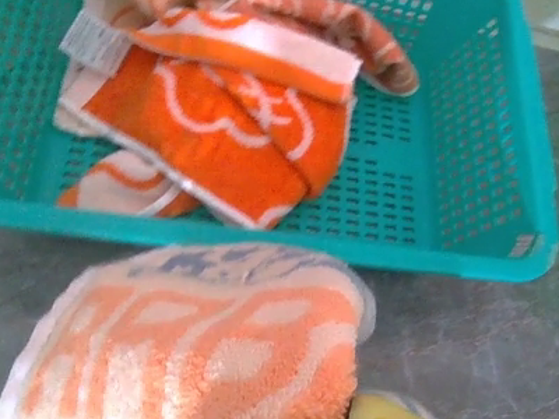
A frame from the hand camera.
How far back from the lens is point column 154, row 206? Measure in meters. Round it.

I'd estimate 0.37 m.

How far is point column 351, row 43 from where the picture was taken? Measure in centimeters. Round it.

About 41 cm from the camera.

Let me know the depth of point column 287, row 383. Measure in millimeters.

It's 91 mm away.

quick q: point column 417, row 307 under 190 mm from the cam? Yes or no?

No

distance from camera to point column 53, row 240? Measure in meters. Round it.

The camera is 0.37 m from point column 53, row 240.

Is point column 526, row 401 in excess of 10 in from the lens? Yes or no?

Yes

